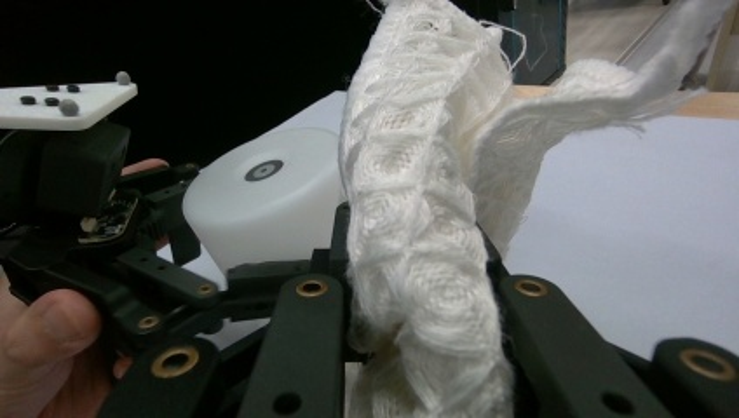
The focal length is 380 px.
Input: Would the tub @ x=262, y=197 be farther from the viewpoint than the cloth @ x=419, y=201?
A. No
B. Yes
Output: B
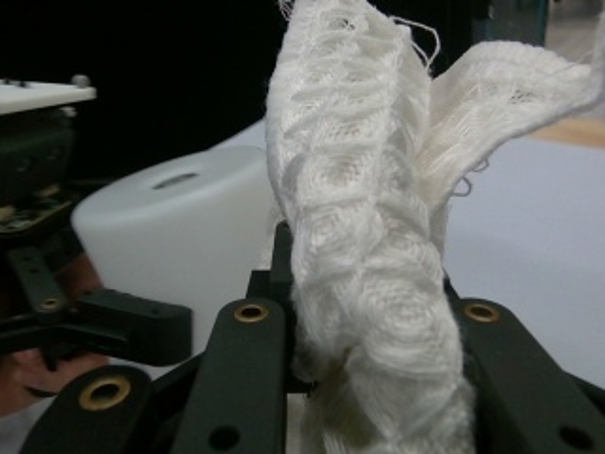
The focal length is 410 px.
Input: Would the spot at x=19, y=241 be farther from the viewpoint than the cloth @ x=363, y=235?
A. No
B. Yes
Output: B
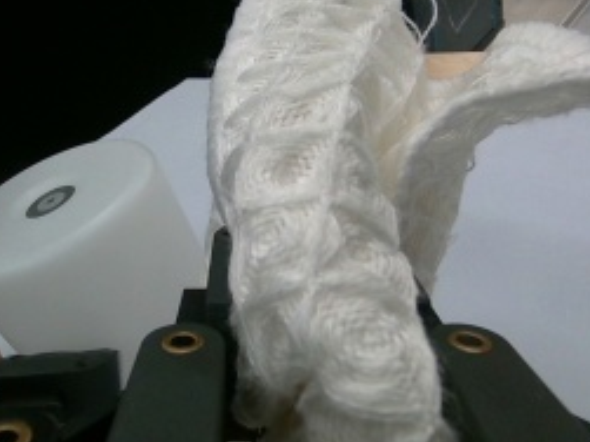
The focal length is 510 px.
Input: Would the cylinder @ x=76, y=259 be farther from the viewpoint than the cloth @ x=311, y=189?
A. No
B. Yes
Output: B
